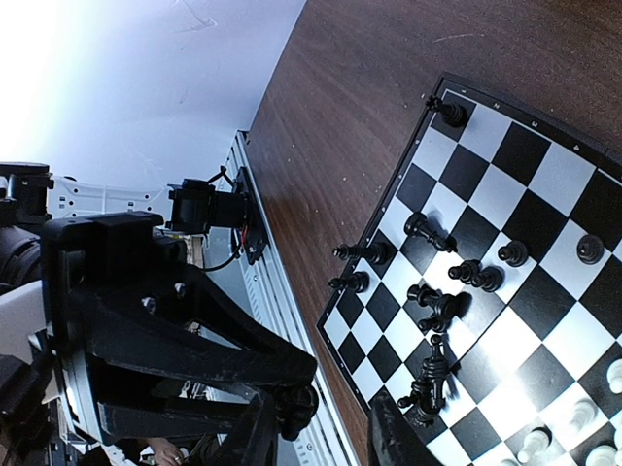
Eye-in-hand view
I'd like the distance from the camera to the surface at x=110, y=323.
approx. 0.087m
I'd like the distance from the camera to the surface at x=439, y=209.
approx. 0.223m
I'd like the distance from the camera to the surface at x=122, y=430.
approx. 0.094m
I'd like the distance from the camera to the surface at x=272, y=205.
approx. 0.505m
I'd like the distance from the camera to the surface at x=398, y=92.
approx. 0.286m
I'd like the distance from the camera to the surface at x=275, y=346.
approx. 0.117m
